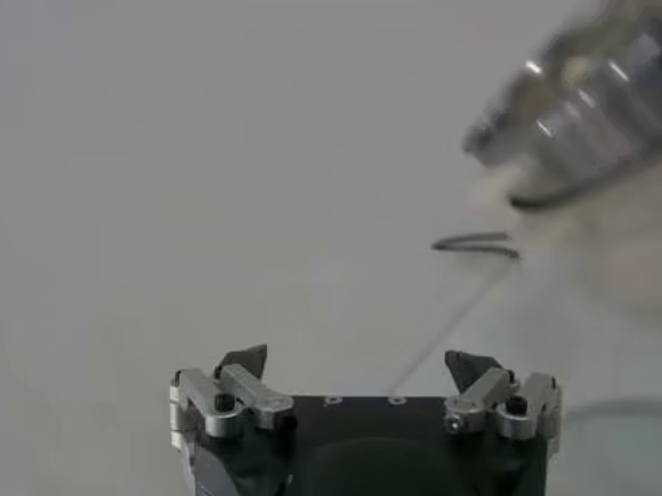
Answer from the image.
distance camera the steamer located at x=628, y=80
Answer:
The camera is 27.4 centimetres from the steamer located at x=628, y=80.
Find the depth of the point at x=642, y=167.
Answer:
29.0 centimetres, roughly.
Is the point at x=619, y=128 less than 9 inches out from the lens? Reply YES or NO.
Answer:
NO
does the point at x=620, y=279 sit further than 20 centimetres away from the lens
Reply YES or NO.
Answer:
YES
